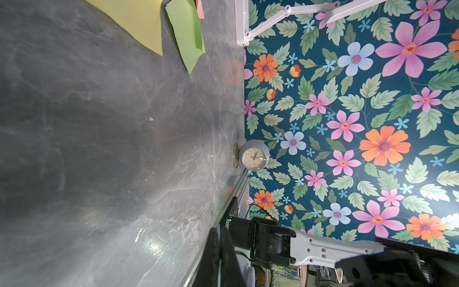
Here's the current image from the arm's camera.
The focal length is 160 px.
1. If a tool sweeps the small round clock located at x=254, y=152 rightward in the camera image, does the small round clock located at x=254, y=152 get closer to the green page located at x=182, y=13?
No.
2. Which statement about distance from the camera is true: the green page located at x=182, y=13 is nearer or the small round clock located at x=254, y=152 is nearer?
The green page is nearer.
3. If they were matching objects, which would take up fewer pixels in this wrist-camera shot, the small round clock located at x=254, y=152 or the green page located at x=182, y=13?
The small round clock.
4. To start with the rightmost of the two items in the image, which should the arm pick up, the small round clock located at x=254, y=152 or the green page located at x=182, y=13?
The small round clock.
